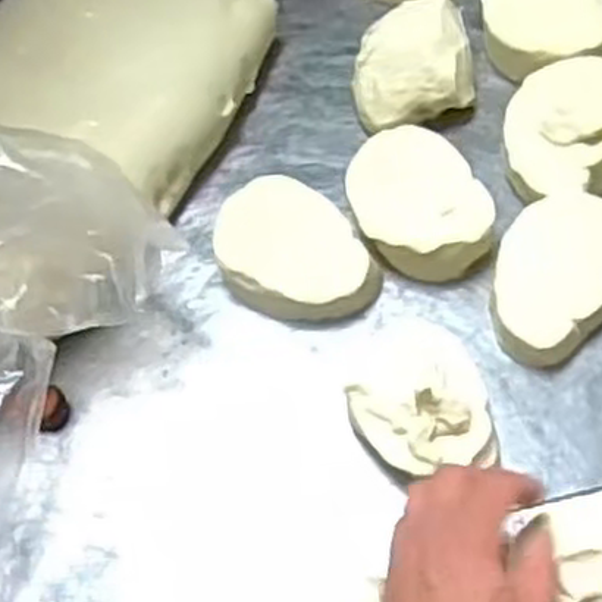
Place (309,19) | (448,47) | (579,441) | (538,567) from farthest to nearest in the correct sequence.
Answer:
(309,19), (448,47), (579,441), (538,567)

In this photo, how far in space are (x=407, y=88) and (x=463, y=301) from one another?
0.172 m

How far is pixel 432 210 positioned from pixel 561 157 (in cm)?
11.0

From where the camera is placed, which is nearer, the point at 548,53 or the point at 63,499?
the point at 63,499

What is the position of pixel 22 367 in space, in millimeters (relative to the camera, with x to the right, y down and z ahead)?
(-175, 43, 659)

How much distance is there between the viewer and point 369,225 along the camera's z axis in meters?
0.730

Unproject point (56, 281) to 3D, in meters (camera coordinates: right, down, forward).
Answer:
(-0.158, -0.012, 0.681)

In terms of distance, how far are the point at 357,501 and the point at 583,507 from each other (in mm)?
179

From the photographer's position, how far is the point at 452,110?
0.820 meters

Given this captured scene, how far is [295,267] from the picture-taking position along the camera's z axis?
2.387ft

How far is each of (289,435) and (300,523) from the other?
0.064 metres

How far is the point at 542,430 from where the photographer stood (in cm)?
68.8

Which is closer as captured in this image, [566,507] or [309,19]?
[566,507]

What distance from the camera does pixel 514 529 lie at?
58.3cm

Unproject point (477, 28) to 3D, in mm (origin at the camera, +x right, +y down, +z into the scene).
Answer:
(143, -217, 846)

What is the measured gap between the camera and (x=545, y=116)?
76.0 centimetres

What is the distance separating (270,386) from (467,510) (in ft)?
0.870

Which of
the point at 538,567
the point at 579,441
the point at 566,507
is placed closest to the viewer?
the point at 538,567

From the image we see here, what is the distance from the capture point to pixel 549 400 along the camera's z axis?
2.293 feet

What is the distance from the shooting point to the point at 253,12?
816 mm

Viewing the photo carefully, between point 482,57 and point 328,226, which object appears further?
point 482,57

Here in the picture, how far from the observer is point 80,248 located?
68.2 cm

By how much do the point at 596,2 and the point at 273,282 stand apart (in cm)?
34.6
